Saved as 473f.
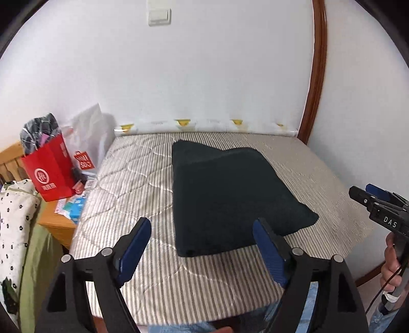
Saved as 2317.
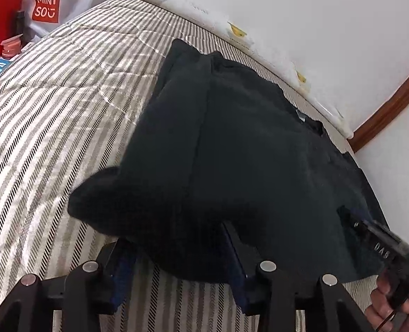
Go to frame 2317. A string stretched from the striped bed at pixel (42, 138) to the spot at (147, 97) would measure 4.1 inches.
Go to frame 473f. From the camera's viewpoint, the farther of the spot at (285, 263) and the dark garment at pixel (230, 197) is the dark garment at pixel (230, 197).
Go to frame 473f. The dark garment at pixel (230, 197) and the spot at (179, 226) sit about 5.2 inches from each other.
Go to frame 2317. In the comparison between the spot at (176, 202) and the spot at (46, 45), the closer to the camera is the spot at (176, 202).
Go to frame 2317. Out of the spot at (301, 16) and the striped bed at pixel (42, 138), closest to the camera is the striped bed at pixel (42, 138).
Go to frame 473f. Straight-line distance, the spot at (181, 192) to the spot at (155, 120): 15.8 inches.
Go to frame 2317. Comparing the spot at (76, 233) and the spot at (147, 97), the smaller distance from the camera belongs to the spot at (76, 233).
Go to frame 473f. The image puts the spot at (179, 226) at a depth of 11.0 inches.
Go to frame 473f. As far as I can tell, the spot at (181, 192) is 13.8 inches from the camera.
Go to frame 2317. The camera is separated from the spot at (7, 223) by 2.8 inches.
